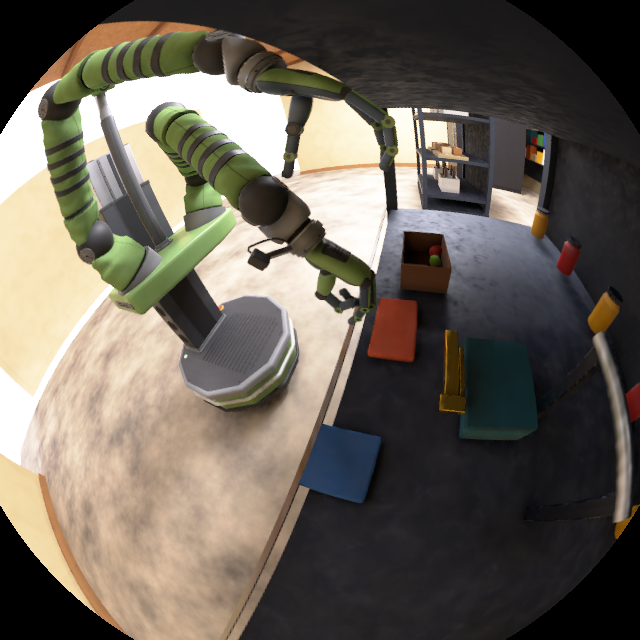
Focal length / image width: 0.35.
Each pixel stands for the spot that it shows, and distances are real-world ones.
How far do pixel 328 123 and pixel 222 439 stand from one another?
6277 mm

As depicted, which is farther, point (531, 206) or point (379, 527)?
point (531, 206)

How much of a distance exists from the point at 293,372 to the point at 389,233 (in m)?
0.76

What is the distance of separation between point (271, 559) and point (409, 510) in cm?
79.4

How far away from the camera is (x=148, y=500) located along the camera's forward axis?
26.17 inches

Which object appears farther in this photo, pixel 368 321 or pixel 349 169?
pixel 349 169

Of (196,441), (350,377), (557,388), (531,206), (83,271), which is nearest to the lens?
(557,388)

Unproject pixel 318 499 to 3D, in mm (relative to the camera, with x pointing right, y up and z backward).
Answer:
(-2, -268, -258)

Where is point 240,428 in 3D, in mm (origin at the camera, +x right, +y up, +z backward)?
(-385, -525, -945)

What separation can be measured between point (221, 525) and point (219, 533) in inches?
1.79

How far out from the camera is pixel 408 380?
364mm

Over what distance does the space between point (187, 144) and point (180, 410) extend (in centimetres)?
131.3

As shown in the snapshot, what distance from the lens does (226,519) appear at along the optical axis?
62.9cm

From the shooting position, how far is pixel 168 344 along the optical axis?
4.888 ft

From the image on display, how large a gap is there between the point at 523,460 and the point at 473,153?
3423 mm

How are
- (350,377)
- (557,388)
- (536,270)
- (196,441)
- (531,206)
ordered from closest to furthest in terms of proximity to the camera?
(557,388) < (350,377) < (536,270) < (196,441) < (531,206)

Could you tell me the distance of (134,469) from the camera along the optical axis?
2.605ft

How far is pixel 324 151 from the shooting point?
4624 millimetres

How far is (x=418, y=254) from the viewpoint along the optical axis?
59.6cm

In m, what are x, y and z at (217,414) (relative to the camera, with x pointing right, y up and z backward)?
(-0.539, -0.497, -1.015)

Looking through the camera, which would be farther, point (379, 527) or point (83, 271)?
point (83, 271)

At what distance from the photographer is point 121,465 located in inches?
31.70

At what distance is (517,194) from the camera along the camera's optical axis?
248.4 centimetres
